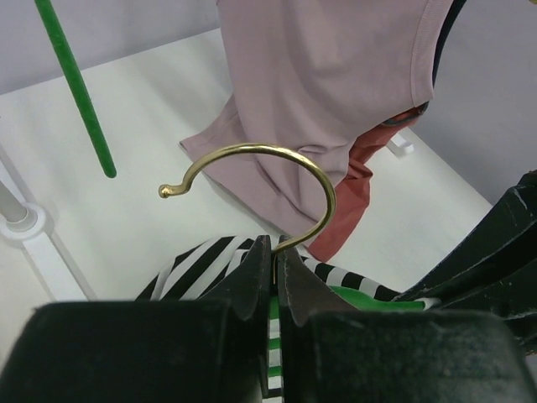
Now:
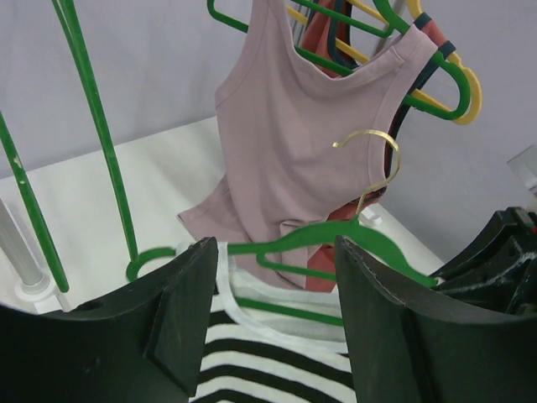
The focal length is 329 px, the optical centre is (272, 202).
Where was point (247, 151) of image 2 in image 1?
[258, 61]
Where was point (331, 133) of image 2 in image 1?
[363, 31]
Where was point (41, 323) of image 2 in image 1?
on the gripper
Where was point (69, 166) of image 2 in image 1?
[52, 88]
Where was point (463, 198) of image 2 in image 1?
[515, 120]
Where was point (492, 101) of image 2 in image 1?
out of view
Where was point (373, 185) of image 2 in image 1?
[416, 99]
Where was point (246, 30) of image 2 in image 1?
out of view
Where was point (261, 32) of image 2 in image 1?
out of view
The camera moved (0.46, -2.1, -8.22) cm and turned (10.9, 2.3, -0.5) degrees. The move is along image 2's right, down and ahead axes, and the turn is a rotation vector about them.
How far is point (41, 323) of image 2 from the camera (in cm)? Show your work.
In image 1: it moves with the camera, so can't triangulate
Depth ≈ 4.3 cm
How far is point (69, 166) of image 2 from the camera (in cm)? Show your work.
In image 1: (52, 88)
Lens distortion: small
Without the rotation = (52, 88) rotated by (-10.9, -2.3, 0.5) degrees = (44, 151)
Shift in x = 44 - 69 = -25 px
Pixels from centre = 44 - 272 = -228 px
Depth = (focal length × move right - pixels from centre × move ahead) / shift = (329 × 0.46 - (-228) × (-8.22)) / (-25) = (151.34 - 1874.16) / (-25) = -1722.82 / (-25) = 68.9 cm
